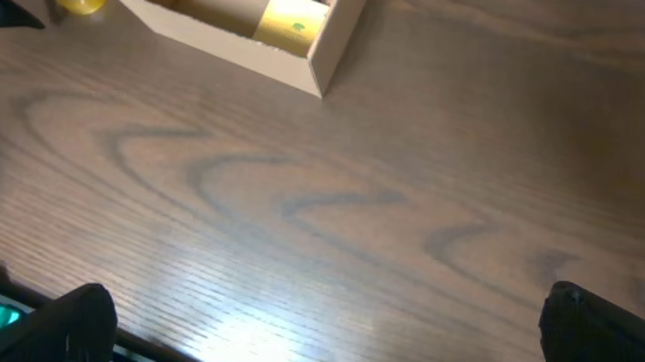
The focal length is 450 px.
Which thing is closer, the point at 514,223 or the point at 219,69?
the point at 514,223

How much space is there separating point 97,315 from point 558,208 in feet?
1.313

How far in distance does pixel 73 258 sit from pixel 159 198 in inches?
4.00

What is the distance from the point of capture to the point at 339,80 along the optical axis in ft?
1.416

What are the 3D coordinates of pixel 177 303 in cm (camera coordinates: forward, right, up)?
(42.3, -13.5, -11.4)

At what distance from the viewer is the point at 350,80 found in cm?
43.1

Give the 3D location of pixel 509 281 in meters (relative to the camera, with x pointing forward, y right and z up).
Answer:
(0.398, 0.164, -0.088)

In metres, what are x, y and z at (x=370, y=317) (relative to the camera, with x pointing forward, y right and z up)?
(0.406, 0.042, -0.121)

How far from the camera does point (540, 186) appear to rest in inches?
15.89

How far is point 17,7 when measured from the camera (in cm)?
41.8

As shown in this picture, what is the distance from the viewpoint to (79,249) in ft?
1.436

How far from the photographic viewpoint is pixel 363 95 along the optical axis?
16.84 inches

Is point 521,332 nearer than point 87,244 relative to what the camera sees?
Yes

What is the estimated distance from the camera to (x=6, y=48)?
46.9 cm

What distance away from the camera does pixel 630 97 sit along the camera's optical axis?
0.404m

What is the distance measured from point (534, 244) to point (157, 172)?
0.357 m

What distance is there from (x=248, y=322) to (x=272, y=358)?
38 millimetres

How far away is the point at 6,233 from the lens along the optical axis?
0.447m

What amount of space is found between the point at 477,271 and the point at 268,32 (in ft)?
0.977

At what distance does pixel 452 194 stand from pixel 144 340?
1.036 ft
